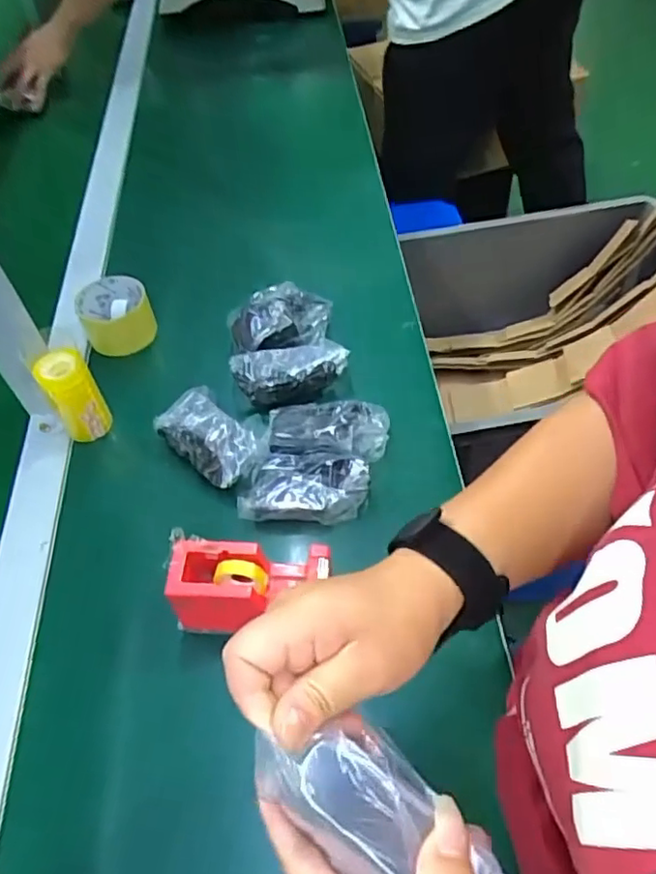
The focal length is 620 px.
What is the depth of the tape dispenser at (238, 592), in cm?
51.4
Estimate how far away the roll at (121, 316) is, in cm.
77.0
